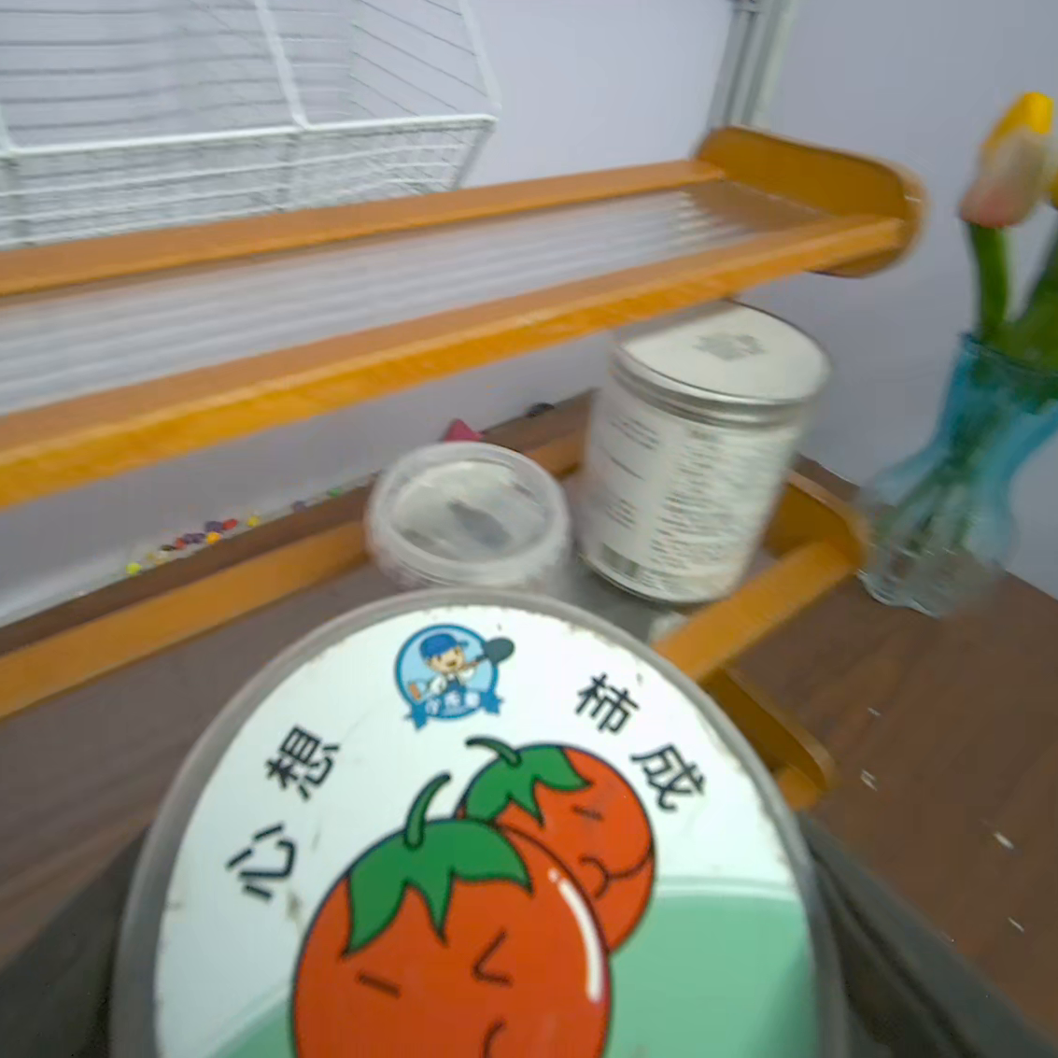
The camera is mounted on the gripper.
the white-lidded tin @ 696,425 observed depth:
22.9 centimetres
the white-lidded tin @ 696,425 span across:
7.8 centimetres
the vase @ 933,503 / the white-lidded tin @ 696,425 distance:
35.3 centimetres
camera-to-vase distance:
46.4 centimetres
